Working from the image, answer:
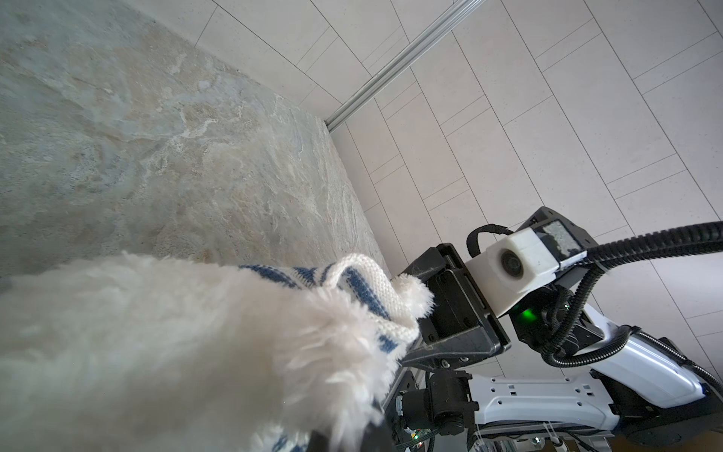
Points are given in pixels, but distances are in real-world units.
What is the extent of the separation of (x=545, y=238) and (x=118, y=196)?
0.40m

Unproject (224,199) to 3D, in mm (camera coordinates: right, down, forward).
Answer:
(-189, -58, 383)

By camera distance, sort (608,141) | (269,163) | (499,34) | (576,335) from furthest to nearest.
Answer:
(499,34), (608,141), (269,163), (576,335)

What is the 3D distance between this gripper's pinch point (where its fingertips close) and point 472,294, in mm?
162

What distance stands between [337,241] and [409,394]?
0.34 m

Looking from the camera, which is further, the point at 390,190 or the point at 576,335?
the point at 390,190

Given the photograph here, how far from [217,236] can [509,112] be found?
759mm

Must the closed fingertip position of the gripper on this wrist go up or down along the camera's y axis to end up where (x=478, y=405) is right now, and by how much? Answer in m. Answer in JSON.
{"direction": "down", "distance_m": 0.206}

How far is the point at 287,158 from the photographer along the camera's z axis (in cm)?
57.2

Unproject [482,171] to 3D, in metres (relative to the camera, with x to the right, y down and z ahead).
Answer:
(0.378, -0.184, 0.713)

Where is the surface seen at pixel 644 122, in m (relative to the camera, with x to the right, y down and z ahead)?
(0.650, -0.243, 0.555)

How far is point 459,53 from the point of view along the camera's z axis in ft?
2.33

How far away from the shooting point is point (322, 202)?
0.62m

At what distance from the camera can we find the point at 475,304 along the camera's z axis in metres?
0.21

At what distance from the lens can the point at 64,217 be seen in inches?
9.02

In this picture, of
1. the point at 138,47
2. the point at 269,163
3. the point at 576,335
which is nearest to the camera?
the point at 576,335

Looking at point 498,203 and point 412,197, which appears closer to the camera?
point 498,203

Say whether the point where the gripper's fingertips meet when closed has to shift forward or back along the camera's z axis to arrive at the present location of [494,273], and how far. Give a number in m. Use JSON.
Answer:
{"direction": "forward", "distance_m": 0.107}

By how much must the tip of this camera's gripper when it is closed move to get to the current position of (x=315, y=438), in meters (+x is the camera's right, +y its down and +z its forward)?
(-0.007, -0.005, -0.031)

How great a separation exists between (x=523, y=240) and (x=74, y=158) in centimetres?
41.1

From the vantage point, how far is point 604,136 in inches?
23.14

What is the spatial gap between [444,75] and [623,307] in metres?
0.72

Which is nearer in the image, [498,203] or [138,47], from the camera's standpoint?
[138,47]

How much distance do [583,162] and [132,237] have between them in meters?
0.89

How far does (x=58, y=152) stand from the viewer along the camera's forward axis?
244 millimetres

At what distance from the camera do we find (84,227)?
237mm

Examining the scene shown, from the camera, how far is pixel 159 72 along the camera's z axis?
0.38m
